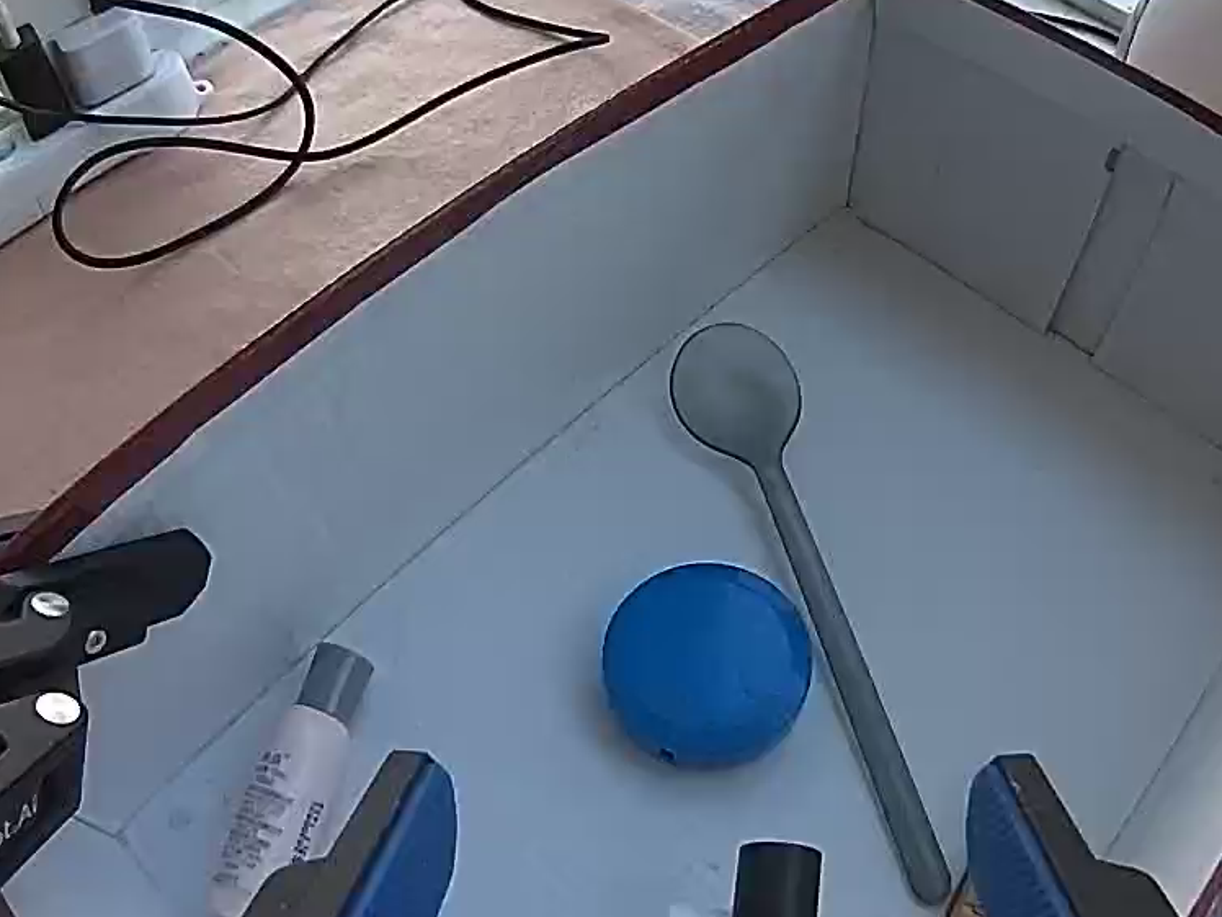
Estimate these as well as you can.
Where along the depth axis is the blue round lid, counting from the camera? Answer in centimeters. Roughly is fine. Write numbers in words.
twenty-four centimetres

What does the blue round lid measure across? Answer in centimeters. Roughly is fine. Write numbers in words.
five centimetres

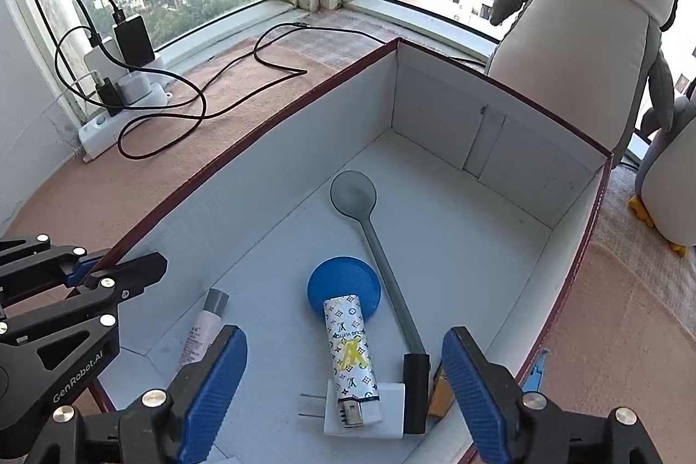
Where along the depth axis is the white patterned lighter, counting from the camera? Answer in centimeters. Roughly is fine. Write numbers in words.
nineteen centimetres

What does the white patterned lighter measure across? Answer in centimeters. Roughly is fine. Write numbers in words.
two centimetres

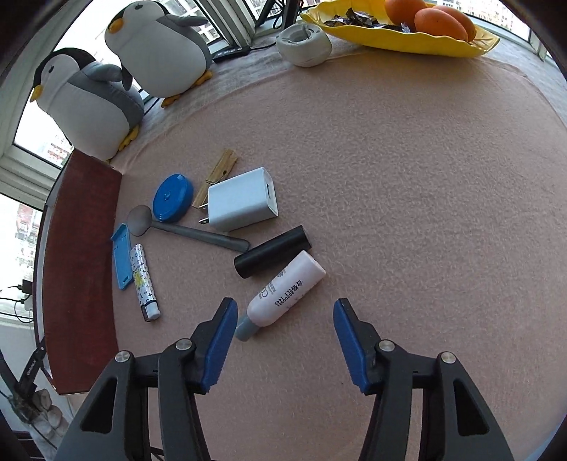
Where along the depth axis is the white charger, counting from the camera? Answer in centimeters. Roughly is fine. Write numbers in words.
fifteen centimetres

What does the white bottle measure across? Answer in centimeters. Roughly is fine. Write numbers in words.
two centimetres

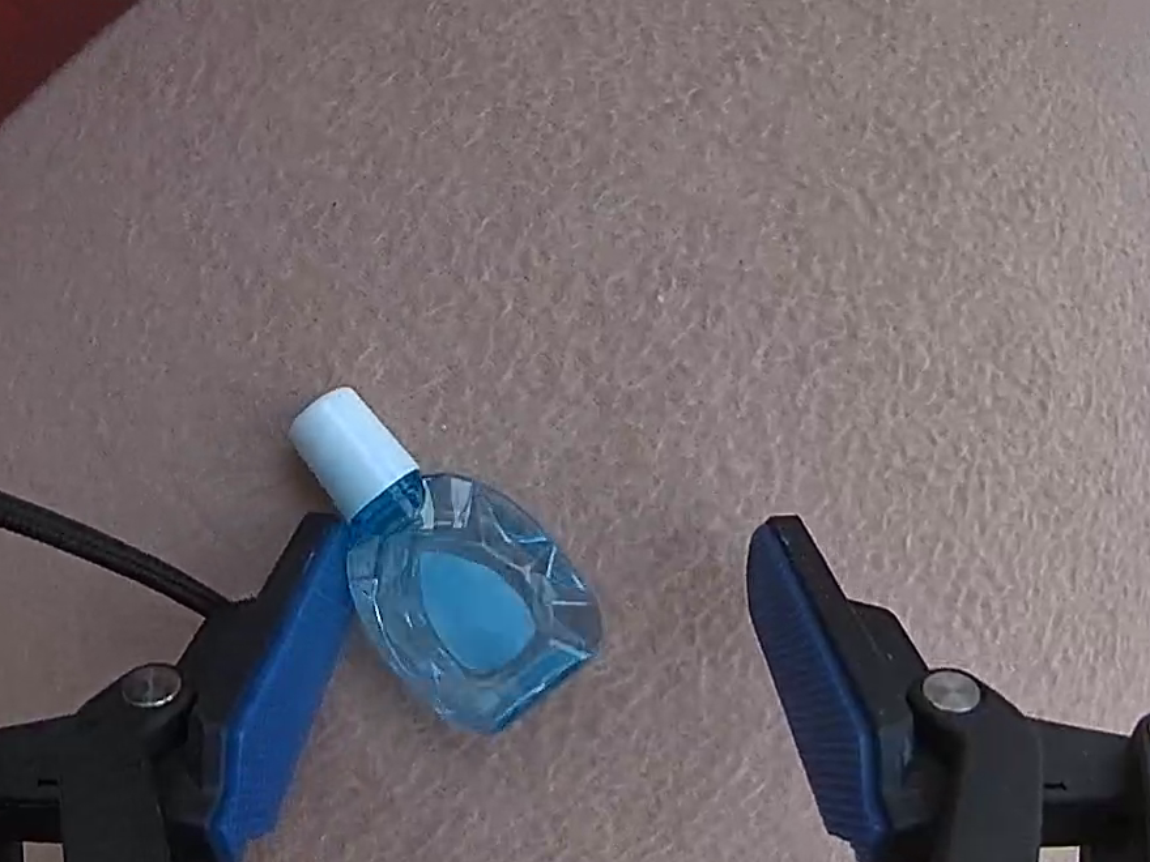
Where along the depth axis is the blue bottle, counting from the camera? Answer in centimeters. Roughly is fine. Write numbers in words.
eleven centimetres

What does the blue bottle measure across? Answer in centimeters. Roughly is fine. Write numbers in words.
three centimetres

